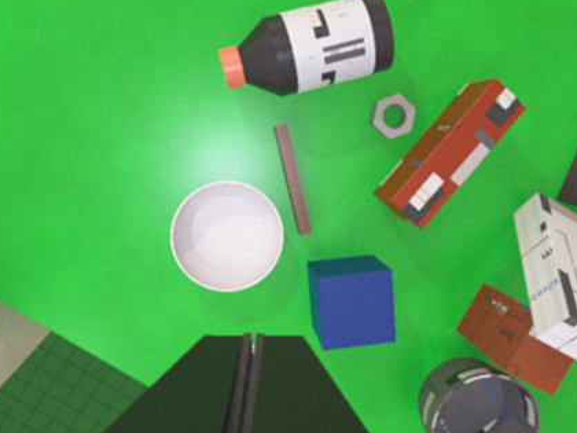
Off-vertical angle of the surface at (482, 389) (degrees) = 90
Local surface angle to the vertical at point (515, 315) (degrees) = 0
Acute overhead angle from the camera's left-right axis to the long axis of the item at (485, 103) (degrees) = 49
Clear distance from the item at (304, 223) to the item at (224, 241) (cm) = 1.4
